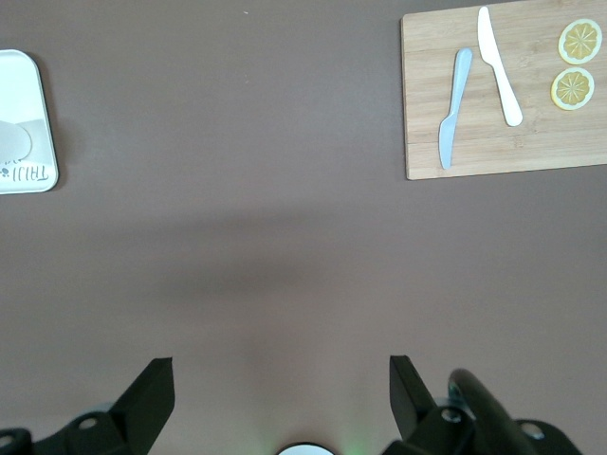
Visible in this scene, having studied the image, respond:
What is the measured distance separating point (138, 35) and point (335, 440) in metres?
0.766

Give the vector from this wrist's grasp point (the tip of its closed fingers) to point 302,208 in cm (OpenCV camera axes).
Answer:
(0.5, -9.4, 43.3)

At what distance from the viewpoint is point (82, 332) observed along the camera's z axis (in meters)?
0.661

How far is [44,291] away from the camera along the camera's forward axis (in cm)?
65.0

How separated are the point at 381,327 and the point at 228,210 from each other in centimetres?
32.7

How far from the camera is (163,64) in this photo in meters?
0.564

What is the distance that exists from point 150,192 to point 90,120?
0.147m

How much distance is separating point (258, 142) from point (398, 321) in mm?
379

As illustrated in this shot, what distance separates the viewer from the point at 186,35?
0.554m

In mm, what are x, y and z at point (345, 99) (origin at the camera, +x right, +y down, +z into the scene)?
(61, -199, 560)

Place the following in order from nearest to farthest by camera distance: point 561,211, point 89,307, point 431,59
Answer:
point 431,59, point 561,211, point 89,307

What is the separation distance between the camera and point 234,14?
0.545 metres

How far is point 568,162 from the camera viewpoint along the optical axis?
55.4 cm

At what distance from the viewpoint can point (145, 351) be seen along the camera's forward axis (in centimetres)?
66.1

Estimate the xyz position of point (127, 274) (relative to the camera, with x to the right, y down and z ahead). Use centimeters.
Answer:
(-31.0, 7.9, 63.5)

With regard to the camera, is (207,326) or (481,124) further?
(207,326)

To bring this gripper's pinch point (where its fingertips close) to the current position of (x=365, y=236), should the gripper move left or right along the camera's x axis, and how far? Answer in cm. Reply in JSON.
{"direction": "right", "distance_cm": 10.8}

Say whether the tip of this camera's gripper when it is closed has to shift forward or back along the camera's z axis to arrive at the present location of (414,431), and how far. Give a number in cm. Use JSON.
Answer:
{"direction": "back", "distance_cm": 6.5}

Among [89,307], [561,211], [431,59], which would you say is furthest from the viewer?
[89,307]

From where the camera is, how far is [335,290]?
62.0 cm

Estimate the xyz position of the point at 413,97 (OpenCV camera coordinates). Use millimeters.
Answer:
(162, -198, 547)

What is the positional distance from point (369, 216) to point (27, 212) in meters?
0.581

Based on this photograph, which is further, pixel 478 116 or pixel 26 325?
pixel 26 325

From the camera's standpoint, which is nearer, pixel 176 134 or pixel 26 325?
pixel 176 134

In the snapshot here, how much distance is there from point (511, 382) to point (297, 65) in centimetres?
64.3

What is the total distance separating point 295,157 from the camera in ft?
1.908

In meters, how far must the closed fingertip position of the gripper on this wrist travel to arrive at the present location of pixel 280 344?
0.503
